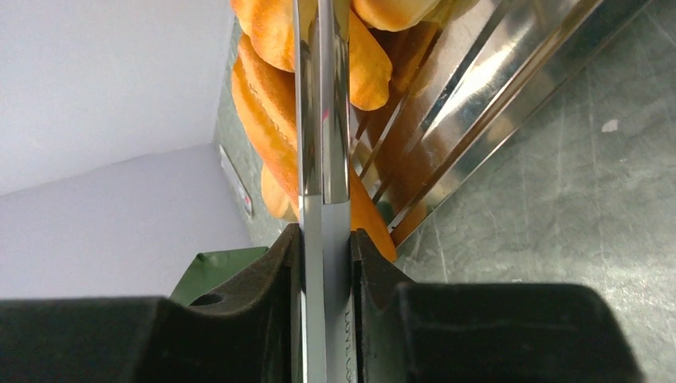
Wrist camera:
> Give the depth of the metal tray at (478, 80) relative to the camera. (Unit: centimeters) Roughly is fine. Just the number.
16
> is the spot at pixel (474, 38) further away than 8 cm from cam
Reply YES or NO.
YES
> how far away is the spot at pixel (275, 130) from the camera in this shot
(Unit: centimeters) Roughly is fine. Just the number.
24
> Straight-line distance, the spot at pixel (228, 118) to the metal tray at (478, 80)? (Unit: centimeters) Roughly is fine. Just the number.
55
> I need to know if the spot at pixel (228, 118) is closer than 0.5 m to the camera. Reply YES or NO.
NO
